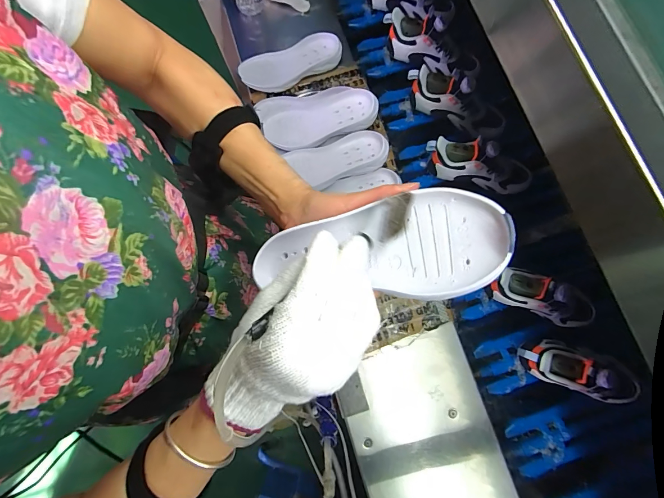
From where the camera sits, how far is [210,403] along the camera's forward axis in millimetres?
238

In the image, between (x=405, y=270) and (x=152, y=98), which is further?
(x=152, y=98)

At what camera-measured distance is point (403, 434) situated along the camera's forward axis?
101.2cm

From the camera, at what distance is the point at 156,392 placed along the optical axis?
35.6 centimetres

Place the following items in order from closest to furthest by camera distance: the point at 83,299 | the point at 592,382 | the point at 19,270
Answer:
the point at 19,270
the point at 83,299
the point at 592,382

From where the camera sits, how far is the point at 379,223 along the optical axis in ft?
0.873

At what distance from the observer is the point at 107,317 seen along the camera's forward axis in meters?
0.185

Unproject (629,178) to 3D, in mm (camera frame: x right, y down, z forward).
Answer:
(538, -128, 588)

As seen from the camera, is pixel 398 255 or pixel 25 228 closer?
pixel 25 228

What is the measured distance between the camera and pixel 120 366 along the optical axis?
0.661 feet

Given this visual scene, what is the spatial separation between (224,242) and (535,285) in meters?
0.501

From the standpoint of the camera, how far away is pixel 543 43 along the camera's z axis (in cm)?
62.8

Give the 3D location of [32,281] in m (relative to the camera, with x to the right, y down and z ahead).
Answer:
(-0.133, 0.014, 0.145)

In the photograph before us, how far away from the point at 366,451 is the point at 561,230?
0.775 metres

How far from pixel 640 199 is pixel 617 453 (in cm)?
46.9

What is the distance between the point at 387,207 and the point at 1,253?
0.736 ft

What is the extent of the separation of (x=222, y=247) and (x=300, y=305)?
0.232 metres

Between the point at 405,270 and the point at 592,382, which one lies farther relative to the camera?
the point at 592,382

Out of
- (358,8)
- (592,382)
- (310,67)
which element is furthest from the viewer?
(358,8)

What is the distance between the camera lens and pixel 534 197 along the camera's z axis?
69.3 centimetres

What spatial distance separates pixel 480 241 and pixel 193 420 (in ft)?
0.834

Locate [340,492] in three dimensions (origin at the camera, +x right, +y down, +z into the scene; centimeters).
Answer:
(1.3, 35.5, 47.3)

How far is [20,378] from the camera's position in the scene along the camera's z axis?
0.145 metres
